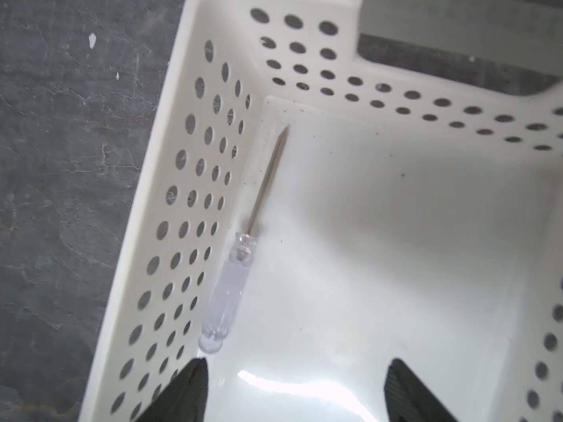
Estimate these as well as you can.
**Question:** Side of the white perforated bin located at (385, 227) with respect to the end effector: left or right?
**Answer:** Right.

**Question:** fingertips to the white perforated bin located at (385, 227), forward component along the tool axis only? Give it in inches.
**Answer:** Approximately 3.4 inches.

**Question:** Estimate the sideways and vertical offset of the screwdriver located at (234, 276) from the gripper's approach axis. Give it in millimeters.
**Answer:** 50 millimeters left / 25 millimeters down.

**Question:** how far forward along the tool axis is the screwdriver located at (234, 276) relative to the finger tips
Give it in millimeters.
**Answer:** Approximately 81 millimeters.

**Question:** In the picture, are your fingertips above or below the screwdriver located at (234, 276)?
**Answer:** Below.

